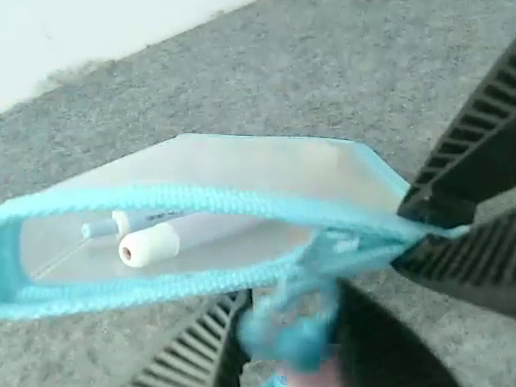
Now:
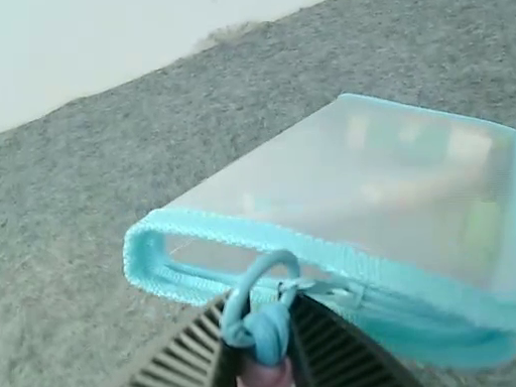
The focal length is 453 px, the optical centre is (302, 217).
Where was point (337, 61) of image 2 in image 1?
[185, 96]
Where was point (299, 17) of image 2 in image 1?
[146, 54]
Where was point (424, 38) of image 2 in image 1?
[269, 69]
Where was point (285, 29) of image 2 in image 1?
[132, 67]
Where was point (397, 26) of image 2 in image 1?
[243, 58]
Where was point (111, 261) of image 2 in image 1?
out of view
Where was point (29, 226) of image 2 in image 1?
out of view
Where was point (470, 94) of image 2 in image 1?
[312, 118]
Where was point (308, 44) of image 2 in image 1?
[157, 80]
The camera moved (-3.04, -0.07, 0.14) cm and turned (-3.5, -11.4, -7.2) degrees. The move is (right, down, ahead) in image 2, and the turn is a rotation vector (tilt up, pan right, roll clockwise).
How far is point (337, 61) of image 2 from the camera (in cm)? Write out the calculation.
In image 1: (185, 96)
Lens distortion: small
With the camera's turn undone = (185, 96) rotated by (3.5, 11.4, 7.2) degrees = (294, 62)
Disparity in x = 294 − 337 = -43 px
Pixels from centre = 294 − 302 = -8 px
Depth = (focal length × move right − pixels from centre × move ahead) / disparity = (453 × (-3.04) − (-8) × 0.14) / (-43) = (-1377.12 − (-1.12)) / (-43) = -1376 / (-43) = 32.0 cm
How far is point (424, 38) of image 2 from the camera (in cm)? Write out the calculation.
In image 1: (269, 69)
Lens distortion: small
With the camera's turn undone = (269, 69) rotated by (3.5, 11.4, 7.2) degrees = (381, 39)
Disparity in x = 381 − 424 = -43 px
Pixels from centre = 381 − 302 = 79 px
Depth = (focal length × move right − pixels from centre × move ahead) / disparity = (453 × (-3.04) − 79 × 0.14) / (-43) = (-1377.12 − 11.06) / (-43) = -1388.18 / (-43) = 32.3 cm
